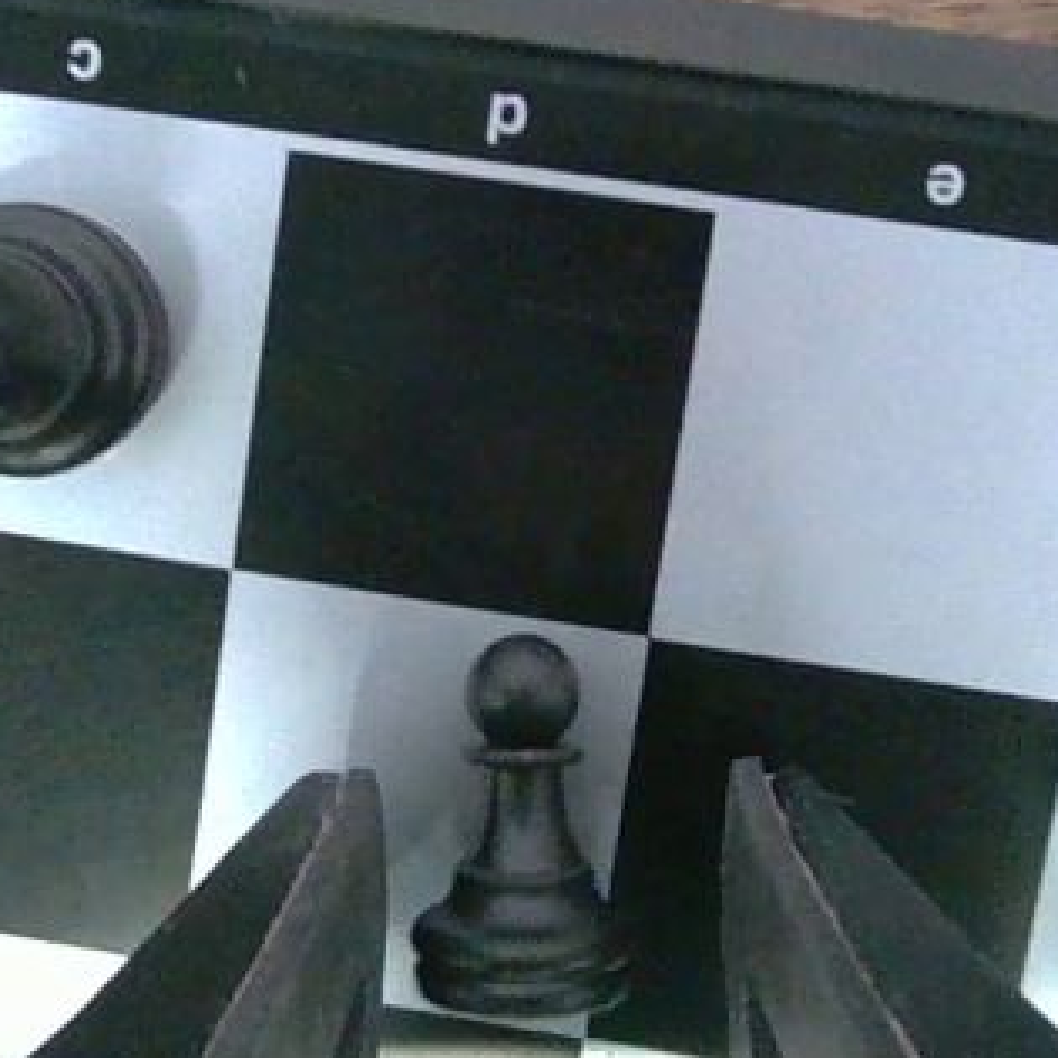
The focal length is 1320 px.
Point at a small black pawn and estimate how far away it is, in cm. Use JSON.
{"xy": [525, 942], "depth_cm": 9.1}
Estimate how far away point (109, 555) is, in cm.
9.9
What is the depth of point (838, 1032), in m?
0.067
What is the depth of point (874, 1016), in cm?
6.2
